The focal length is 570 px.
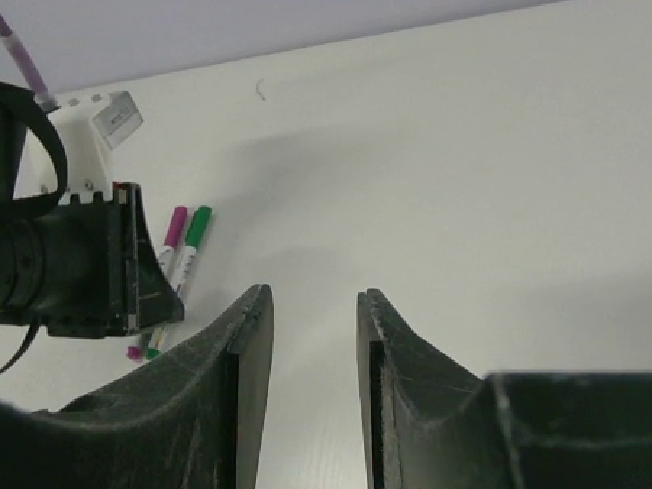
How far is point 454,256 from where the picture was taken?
0.409m

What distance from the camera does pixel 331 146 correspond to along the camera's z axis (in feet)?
1.665

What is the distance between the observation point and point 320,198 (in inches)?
18.81

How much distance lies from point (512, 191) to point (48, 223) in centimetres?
31.5

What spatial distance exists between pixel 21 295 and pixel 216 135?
11.59 inches

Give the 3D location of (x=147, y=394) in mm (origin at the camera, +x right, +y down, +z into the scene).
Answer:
(-25, 21, 80)

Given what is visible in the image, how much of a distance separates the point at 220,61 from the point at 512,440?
0.650 m

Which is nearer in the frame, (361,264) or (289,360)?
(289,360)

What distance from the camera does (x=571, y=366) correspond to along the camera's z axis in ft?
1.124

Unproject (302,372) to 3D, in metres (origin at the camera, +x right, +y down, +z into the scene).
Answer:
(-0.016, 0.088, 0.395)

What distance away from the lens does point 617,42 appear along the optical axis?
472mm

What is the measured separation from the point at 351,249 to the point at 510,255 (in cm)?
11.8

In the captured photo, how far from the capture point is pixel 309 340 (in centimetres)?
40.7

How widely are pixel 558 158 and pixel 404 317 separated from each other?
172 millimetres

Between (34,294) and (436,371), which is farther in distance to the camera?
(34,294)

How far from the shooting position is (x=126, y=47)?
2.064ft

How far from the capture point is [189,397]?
7.8cm

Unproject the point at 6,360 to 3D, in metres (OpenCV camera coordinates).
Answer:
(-0.269, 0.098, 0.483)

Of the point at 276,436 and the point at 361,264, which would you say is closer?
the point at 276,436

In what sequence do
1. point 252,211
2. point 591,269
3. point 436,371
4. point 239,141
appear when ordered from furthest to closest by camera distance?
point 239,141 > point 252,211 > point 591,269 > point 436,371

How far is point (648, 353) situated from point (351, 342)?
18.5 centimetres

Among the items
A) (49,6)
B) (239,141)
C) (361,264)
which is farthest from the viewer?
(49,6)

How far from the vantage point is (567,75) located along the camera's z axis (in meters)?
0.469
